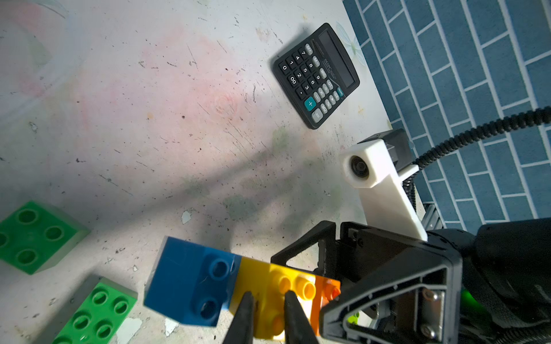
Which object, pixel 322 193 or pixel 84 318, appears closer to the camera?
pixel 84 318

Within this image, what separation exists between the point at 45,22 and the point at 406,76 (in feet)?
2.123

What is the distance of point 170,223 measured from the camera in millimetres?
195

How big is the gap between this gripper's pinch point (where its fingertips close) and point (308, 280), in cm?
2.3

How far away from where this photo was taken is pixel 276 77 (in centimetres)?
30.6

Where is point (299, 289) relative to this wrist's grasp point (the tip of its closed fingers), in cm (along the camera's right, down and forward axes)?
(1.6, 0.1, 0.5)

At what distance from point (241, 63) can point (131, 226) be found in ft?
0.778

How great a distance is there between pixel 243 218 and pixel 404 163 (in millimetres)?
171

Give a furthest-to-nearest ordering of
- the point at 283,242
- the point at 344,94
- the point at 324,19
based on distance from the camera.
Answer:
the point at 324,19 → the point at 344,94 → the point at 283,242

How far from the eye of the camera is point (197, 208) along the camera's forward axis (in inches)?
8.32

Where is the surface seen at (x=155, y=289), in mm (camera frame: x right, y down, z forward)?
(-55, 48, 94)

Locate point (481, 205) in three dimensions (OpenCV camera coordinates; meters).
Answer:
(0.536, 0.047, 0.486)

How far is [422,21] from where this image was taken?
43.3 cm

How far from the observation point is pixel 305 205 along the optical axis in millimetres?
294

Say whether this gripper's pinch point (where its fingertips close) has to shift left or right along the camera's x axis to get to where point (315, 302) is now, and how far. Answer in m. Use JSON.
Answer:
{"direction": "right", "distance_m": 0.030}

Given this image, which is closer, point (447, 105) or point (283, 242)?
point (283, 242)

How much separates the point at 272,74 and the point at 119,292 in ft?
1.018

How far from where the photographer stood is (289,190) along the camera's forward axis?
283 mm

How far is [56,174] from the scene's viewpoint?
6.18 inches

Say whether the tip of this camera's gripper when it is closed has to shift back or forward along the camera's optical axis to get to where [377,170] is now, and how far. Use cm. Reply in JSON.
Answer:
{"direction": "forward", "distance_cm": 3.3}

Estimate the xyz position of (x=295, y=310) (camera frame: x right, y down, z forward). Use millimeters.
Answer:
(11, 48, 78)

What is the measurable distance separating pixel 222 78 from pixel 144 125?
0.115 meters

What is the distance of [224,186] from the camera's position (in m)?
0.231

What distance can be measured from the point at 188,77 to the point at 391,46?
20.79 inches

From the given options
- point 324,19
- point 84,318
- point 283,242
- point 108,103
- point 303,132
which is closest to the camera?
point 84,318

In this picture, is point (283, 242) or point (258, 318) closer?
point (258, 318)

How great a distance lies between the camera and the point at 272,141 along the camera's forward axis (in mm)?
281
